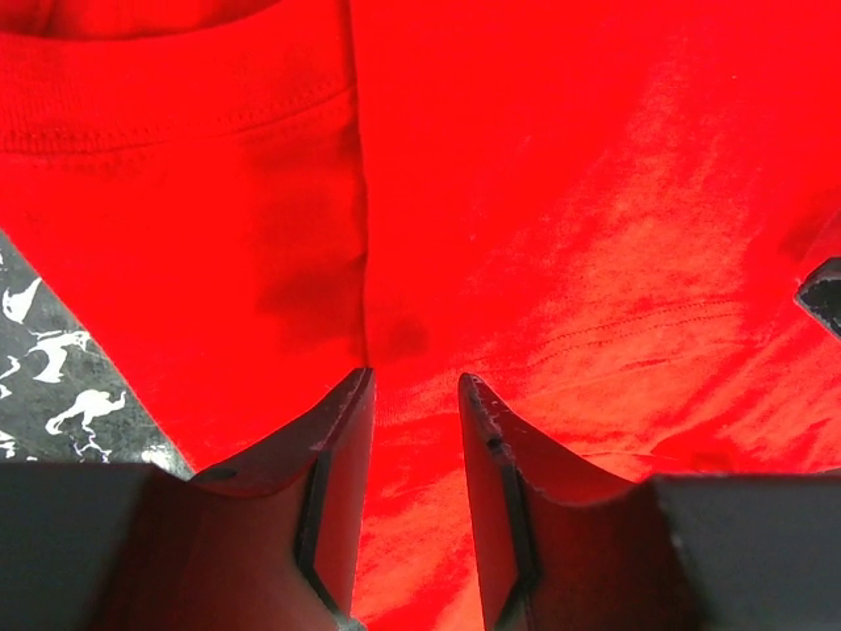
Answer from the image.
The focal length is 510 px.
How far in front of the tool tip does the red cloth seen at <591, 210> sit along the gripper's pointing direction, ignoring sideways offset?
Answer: 4.4 centimeters more.
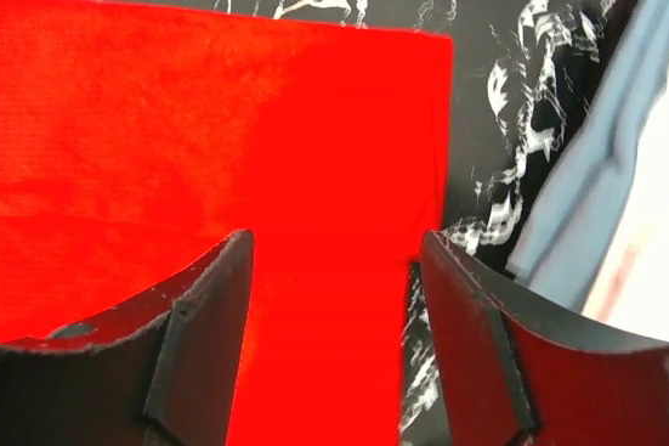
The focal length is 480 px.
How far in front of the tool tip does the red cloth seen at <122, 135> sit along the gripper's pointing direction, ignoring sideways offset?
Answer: 10.0 centimeters more.
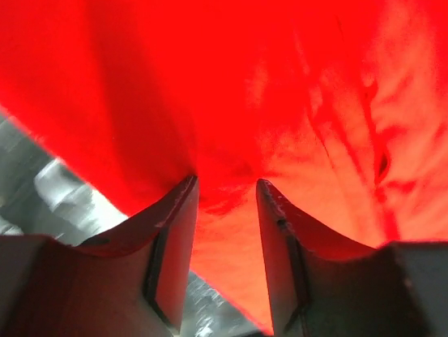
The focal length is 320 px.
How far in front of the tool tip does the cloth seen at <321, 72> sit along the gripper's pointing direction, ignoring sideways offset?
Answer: 2.8 centimeters more.
